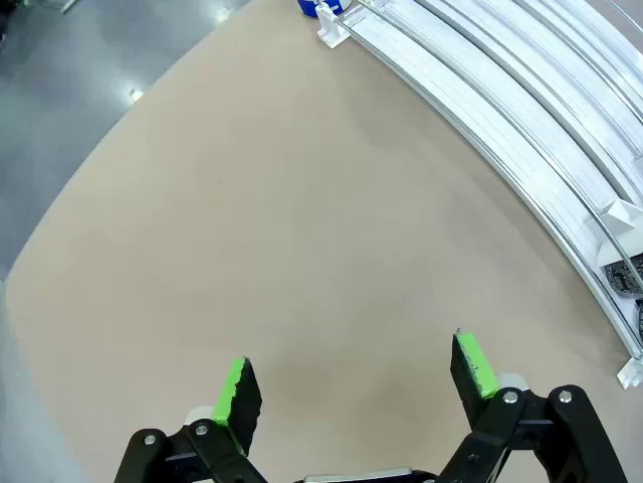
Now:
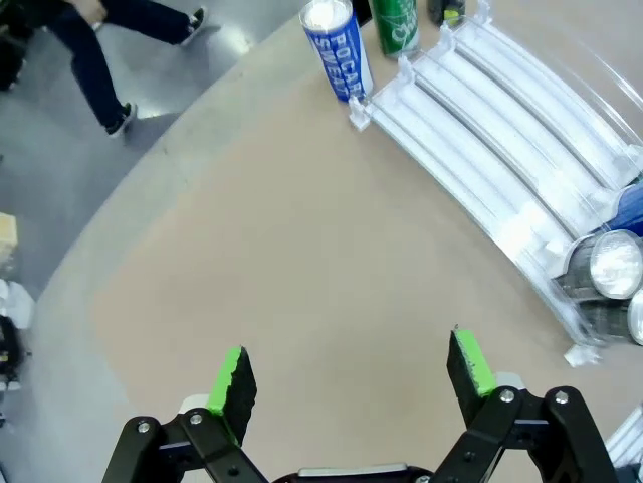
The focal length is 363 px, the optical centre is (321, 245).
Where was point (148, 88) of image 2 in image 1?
[121, 57]
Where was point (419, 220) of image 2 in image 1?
[416, 170]
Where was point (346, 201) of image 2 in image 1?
[308, 142]
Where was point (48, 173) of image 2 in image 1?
[18, 148]
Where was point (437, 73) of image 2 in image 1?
out of view
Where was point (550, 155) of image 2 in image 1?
[593, 95]
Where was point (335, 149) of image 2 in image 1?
[296, 73]
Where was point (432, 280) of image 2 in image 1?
[435, 259]
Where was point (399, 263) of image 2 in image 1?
[385, 232]
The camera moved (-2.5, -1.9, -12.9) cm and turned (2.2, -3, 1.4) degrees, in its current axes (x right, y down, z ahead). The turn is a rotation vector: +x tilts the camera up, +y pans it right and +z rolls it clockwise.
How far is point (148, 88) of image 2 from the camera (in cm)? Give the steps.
In image 1: (121, 57)
Lens distortion: too large to triangulate
Depth ≈ 175.8 cm
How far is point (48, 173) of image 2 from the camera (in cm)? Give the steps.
In image 1: (18, 148)
Lens distortion: too large to triangulate
Depth ≈ 189.5 cm
